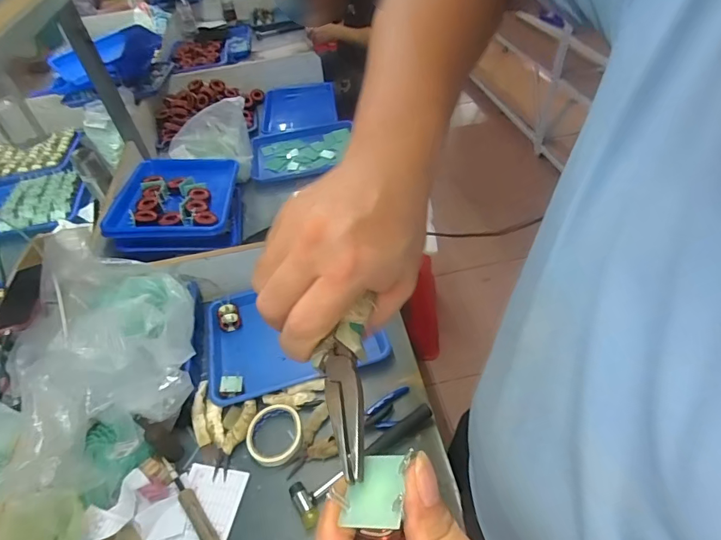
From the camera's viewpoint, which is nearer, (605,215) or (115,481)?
(605,215)

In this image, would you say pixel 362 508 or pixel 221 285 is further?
pixel 221 285

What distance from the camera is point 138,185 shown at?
1.036 metres

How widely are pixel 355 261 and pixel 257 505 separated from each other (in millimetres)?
571

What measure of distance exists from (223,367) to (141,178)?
0.569 meters

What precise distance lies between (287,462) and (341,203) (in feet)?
1.840

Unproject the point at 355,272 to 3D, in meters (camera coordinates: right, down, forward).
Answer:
(-0.003, 0.002, 0.236)

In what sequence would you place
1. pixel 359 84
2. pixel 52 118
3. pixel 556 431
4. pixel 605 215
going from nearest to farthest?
pixel 605 215
pixel 556 431
pixel 52 118
pixel 359 84

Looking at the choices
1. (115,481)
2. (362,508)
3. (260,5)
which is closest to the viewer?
(362,508)

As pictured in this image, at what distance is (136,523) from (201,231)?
1.768 feet

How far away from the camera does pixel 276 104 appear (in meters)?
1.581

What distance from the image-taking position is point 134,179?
106.7cm

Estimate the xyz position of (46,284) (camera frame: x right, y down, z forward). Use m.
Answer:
(-0.543, 0.025, 0.738)

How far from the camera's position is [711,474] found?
0.185 metres

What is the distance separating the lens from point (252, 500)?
0.655 metres

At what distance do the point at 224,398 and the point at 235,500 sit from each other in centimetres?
16.4

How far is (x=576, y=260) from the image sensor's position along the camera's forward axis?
257mm

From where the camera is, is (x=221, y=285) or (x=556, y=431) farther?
(x=221, y=285)

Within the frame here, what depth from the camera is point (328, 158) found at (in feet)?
4.231

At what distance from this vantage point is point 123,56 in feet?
4.504

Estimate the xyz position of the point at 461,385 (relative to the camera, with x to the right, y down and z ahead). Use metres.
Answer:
(0.373, 0.425, 1.580)

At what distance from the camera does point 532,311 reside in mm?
295

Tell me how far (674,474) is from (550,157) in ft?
8.757
